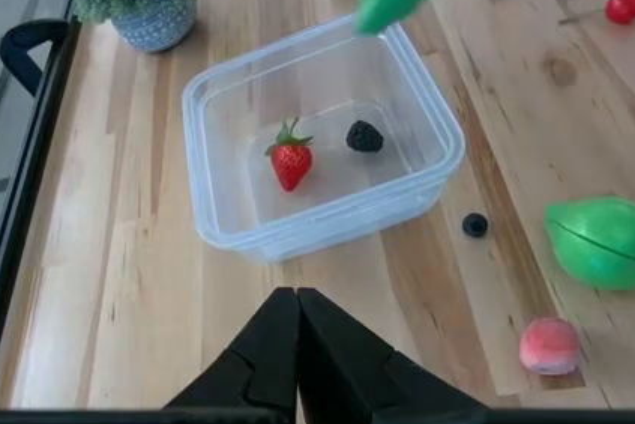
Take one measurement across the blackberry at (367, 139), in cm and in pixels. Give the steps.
True size ~ 2.7 cm
Opposite edges: (349, 130), (381, 147)
Size in the image = sqrt((381 - 349)**2 + (147 - 130)**2) = 36 px
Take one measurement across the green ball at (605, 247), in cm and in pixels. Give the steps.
True size ~ 4.8 cm
Opposite edges: (605, 197), (605, 289)
Size in the image = 289 - 197 = 92 px
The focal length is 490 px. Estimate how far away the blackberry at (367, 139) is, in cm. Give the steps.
Depth = focal length * true size / size in the image = 490 * 2.7 / 36 = 36.8 cm
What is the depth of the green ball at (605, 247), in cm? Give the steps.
Depth = focal length * true size / size in the image = 490 * 4.8 / 92 = 25.6 cm
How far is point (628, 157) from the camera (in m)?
0.301
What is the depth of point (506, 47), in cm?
37.8
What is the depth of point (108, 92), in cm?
52.9
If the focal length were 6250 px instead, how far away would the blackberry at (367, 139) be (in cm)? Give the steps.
Depth = focal length * true size / size in the image = 6250 * 2.7 / 36 = 468.8 cm
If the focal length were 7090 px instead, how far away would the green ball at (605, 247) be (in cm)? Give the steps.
Depth = focal length * true size / size in the image = 7090 * 4.8 / 92 = 369.9 cm
